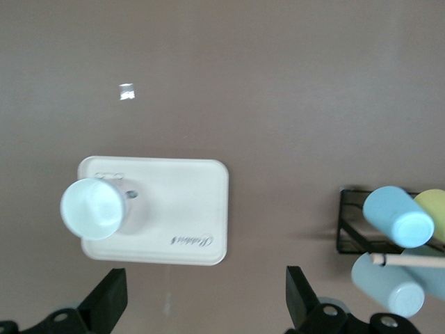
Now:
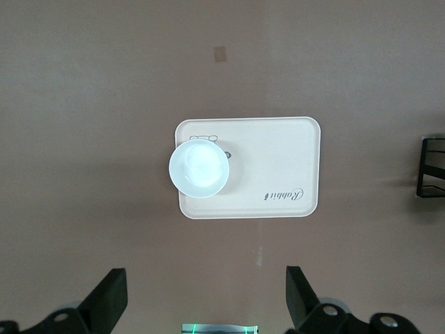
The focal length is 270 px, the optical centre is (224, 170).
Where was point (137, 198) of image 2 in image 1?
[41, 232]
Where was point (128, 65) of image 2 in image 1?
[36, 97]
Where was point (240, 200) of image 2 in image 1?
[146, 242]
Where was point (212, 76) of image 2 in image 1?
[118, 113]
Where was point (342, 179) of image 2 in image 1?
[254, 227]
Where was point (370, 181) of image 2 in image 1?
[285, 231]
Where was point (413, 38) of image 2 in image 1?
[326, 85]
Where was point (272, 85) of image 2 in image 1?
[180, 125]
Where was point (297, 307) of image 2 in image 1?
on the gripper
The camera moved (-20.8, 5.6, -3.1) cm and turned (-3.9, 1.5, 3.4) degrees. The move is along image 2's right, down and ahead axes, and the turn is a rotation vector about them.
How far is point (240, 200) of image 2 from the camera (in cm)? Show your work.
In image 1: (146, 242)
Lens distortion: small
With the camera's turn undone = (146, 242) rotated by (3.9, -1.5, -3.4) degrees = (143, 228)
Shift in x = 143 - 240 = -97 px
Pixels from centre = 143 - 224 = -81 px
Depth = (focal length × move right - pixels from centre × move ahead) / shift = (270 × (-20.8) - (-81) × (-3.1)) / (-97) = (-5616 - 251.1) / (-97) = -5867.1 / (-97) = 60.5 cm
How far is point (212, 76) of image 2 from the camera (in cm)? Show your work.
In image 1: (118, 113)
Lens distortion: small
With the camera's turn undone = (118, 113) rotated by (3.9, -1.5, -3.4) degrees = (104, 100)
Shift in x = 104 - 212 = -108 px
Pixels from centre = 104 - 224 = -120 px
Depth = (focal length × move right - pixels from centre × move ahead) / shift = (270 × (-20.8) - (-120) × (-3.1)) / (-108) = (-5616 - 372) / (-108) = -5988 / (-108) = 55.4 cm
